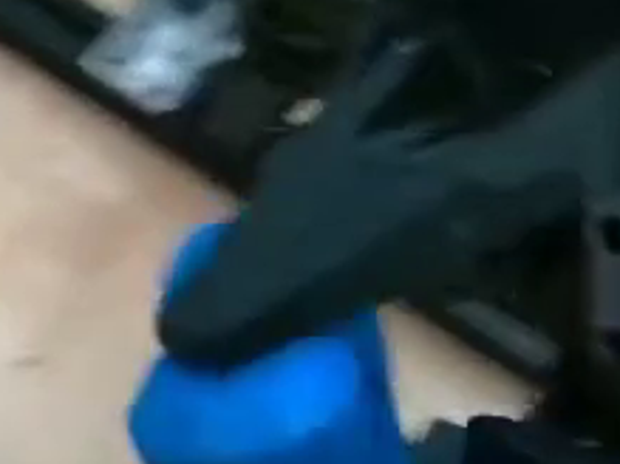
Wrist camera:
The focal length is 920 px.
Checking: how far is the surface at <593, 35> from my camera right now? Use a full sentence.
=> The depth at the surface at <593, 35> is 12.6 centimeters.
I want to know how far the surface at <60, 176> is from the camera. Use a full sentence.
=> In camera coordinates, the surface at <60, 176> has a depth of 42.9 centimeters.
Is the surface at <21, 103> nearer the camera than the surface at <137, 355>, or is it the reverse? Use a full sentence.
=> Comparing the surface at <21, 103> with the surface at <137, 355>, the nearer to the camera is the surface at <137, 355>.
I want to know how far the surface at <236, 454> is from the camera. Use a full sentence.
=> Looking through the camera, the surface at <236, 454> is about 10.5 centimeters away.
